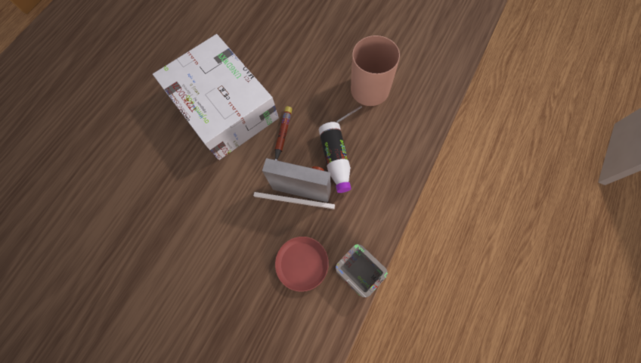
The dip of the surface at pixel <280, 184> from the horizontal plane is 90°.
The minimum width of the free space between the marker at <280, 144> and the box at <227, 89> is 1.1 cm.
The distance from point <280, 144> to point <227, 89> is 16.1 cm.
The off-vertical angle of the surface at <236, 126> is 1°.
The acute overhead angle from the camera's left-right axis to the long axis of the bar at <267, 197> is 10°.
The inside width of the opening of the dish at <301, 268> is 10.3 cm.
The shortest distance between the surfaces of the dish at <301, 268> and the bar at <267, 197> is 7.0 cm.
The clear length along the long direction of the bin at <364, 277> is 6.5 cm.
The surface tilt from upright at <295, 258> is 90°.
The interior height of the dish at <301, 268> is 1.3 cm.
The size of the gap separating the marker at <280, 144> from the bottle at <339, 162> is 7.5 cm.
